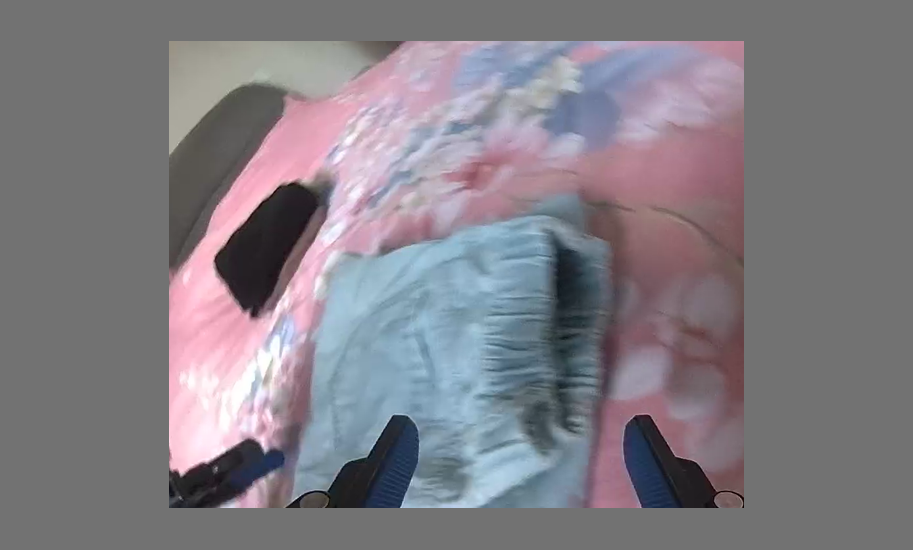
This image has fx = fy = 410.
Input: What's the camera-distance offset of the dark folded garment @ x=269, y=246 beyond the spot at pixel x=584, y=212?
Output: approximately 45.3 centimeters
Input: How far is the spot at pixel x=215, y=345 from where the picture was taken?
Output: approximately 75.9 centimeters
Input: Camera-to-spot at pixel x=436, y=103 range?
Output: approximately 53.3 centimeters
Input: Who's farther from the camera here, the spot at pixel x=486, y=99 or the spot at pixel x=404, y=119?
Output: the spot at pixel x=404, y=119
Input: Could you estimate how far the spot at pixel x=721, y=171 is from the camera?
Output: approximately 16.6 centimeters
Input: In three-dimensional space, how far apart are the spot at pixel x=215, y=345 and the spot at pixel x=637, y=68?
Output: approximately 87.8 centimeters
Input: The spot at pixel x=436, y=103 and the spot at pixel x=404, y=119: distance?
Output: approximately 9.2 centimeters
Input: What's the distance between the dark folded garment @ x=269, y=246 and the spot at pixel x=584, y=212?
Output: approximately 61.0 centimeters
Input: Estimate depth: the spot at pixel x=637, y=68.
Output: approximately 26.3 centimeters
